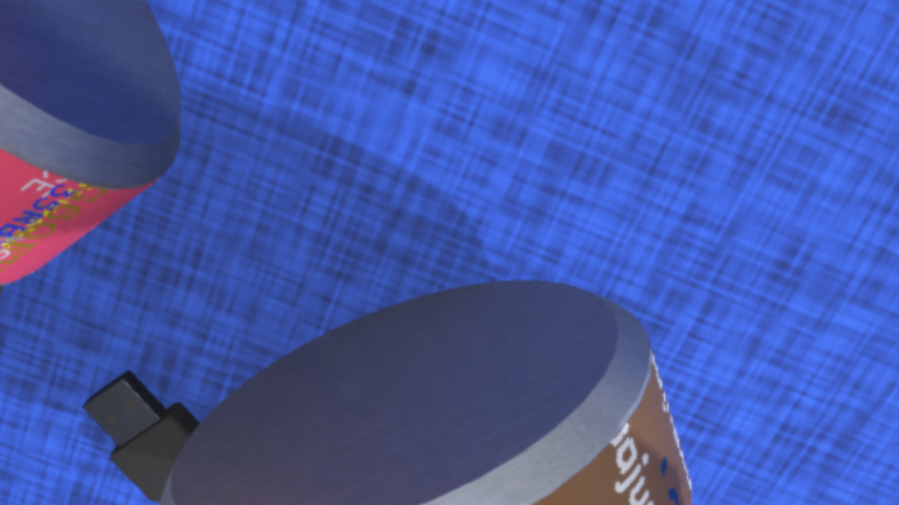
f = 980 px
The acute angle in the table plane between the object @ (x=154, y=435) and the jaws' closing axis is 56 deg.
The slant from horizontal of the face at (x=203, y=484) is 90 deg.
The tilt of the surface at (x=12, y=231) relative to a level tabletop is 59 deg.
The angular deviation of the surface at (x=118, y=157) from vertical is 16 deg.
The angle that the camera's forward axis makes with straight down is 19 deg.
